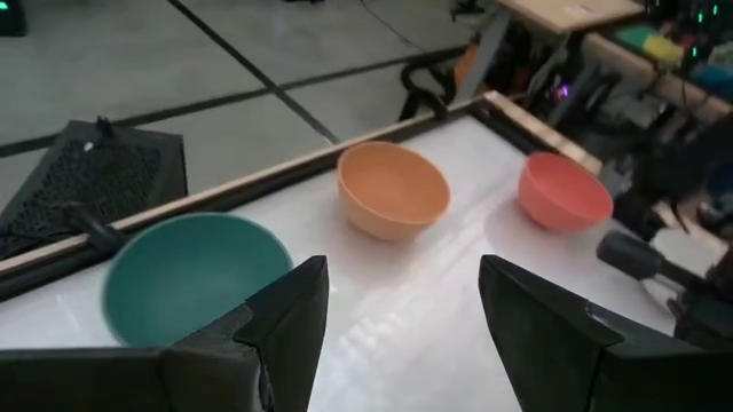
To be in the horizontal centre of the wrist-camera image, the teal bowl at [202, 261] would need to be nudged to the right.
Which way the orange bowl at [393, 187] moves to reach the teal bowl at [202, 261], left or right in the image: left.
the teal bowl at [202, 261] is the destination; in depth from the camera, the orange bowl at [393, 187] goes closer
In image terms, the vertical direction the teal bowl at [202, 261] must move to reach the orange bowl at [393, 187] is up.
